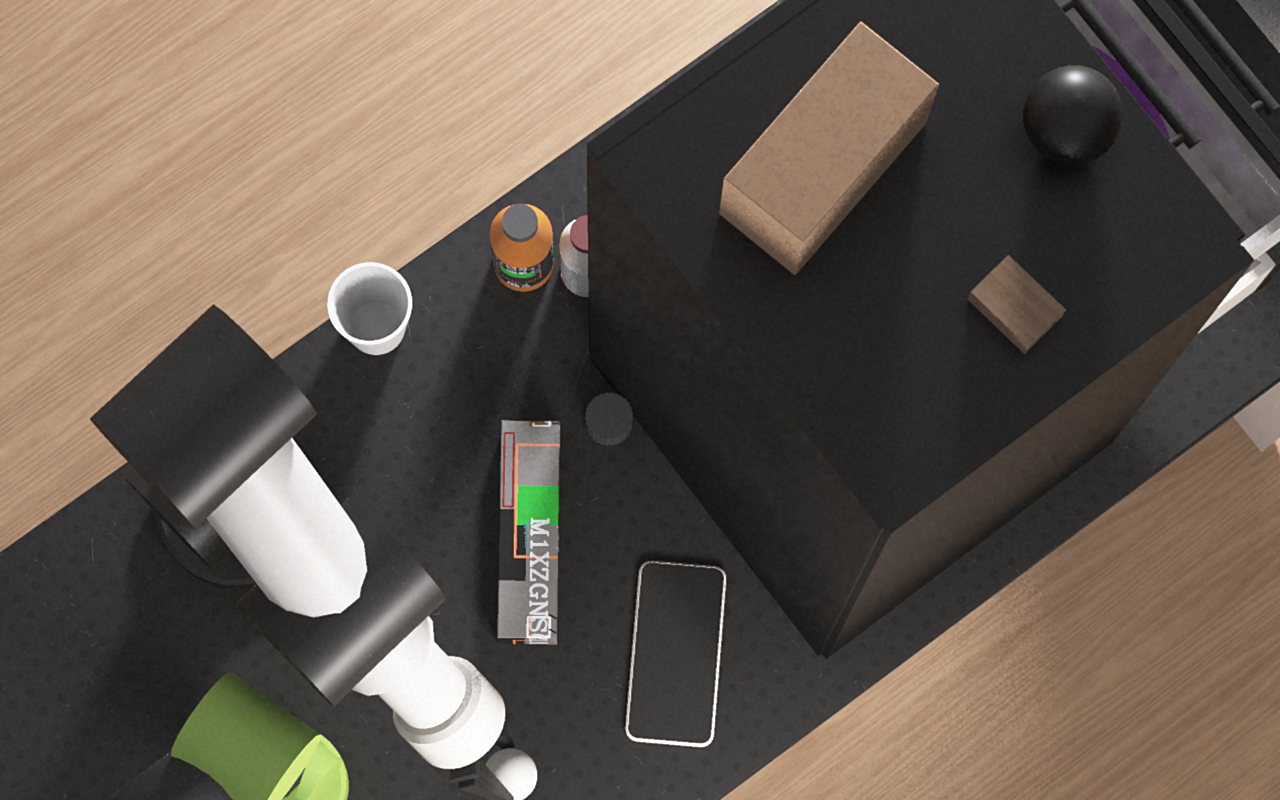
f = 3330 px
<question>How far is the block at (1016, 304) away from the bottle at (522, 247)?</question>
<answer>0.67 meters.</answer>
<question>camera to the bottle at (522, 247) distance pls</question>
<answer>2.79 meters.</answer>
<question>Tell me how far into the scene the box at (528, 532) sits, measured from the camera.</question>
<answer>2.82 meters.</answer>
